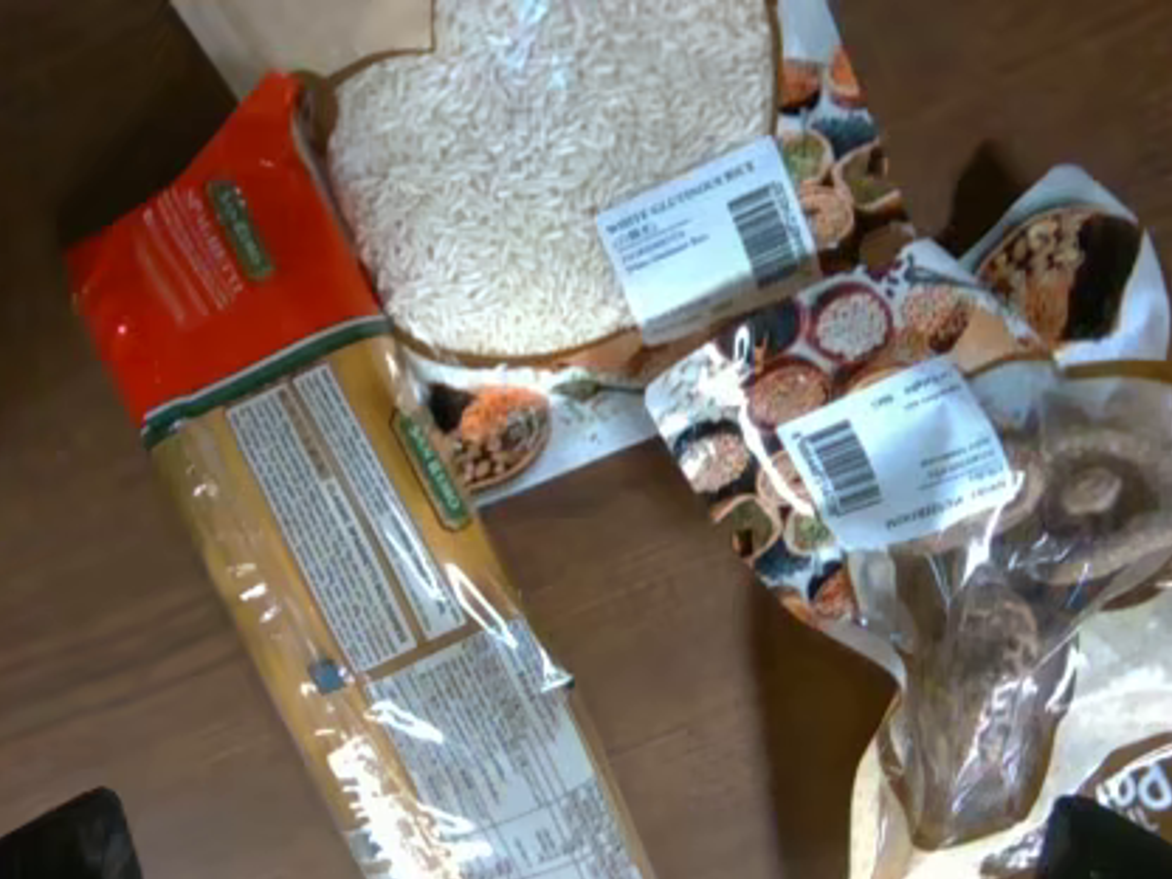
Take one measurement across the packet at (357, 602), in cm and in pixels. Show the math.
Real size ≈ 7.1 cm
Edges: (249, 652), (485, 544)
Size in pixels = √((485 − 249)² + (652 − 544)²) = 260 px
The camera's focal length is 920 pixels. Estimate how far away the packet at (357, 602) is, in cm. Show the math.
Depth = focal length × real size / size in pixels = 920 × 7.1 / 260 = 25.1 cm
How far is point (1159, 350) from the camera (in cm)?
23.3
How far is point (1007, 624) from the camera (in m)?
0.229
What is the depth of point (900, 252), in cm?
22.5
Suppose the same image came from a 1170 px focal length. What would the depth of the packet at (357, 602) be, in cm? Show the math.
Depth = focal length × real size / size in pixels = 1170 × 7.1 / 260 = 31.9 cm
